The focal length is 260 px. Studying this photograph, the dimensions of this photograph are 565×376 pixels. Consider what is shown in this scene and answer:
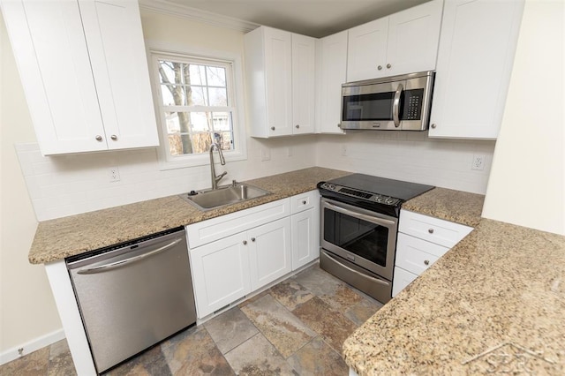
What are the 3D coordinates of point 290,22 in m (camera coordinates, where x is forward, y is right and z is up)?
(2.40, 0.07, 1.54)

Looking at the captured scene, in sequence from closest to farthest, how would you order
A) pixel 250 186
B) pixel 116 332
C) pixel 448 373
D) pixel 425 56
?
pixel 448 373
pixel 116 332
pixel 425 56
pixel 250 186

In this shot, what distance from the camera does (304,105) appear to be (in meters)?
2.63

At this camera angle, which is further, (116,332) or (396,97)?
(396,97)

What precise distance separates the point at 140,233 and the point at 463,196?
231 centimetres

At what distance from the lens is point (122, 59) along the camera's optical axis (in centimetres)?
161

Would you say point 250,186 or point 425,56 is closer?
point 425,56

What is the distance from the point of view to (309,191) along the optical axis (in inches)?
95.7

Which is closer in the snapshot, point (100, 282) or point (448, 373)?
point (448, 373)

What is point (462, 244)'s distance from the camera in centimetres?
121

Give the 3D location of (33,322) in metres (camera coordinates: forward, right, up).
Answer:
(1.81, -1.76, -0.95)

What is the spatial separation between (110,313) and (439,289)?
174cm

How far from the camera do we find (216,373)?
5.26 ft

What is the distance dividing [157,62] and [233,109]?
74cm

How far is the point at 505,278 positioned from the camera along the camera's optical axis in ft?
3.09

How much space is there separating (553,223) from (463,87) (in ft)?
3.24

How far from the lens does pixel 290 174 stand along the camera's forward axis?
2943 millimetres

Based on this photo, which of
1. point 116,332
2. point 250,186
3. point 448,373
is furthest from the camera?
point 250,186

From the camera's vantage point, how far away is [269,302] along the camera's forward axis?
2205 mm

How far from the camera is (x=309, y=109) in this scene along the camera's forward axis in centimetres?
269

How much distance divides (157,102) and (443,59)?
2.17m

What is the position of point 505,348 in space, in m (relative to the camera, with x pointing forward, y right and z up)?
(0.65, 0.57, -0.41)

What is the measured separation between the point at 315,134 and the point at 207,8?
1723 millimetres
